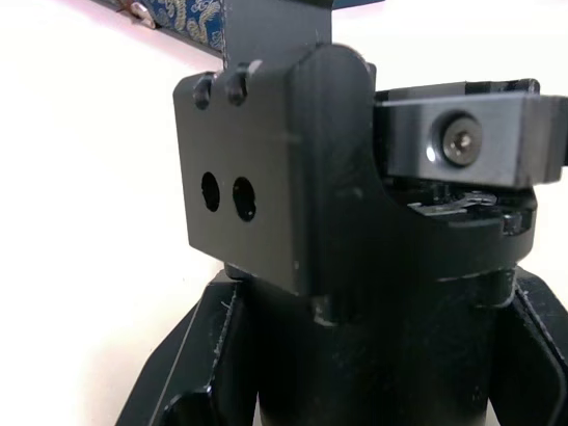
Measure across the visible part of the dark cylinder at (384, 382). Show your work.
Real size ≈ 4.2 cm
Opposite edges: (259, 385), (488, 380)
Size in pixels = √((488 − 259)² + (385 − 380)²) = 229 px
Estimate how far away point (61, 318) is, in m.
0.12
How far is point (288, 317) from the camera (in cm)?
6.7
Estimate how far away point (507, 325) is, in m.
0.07
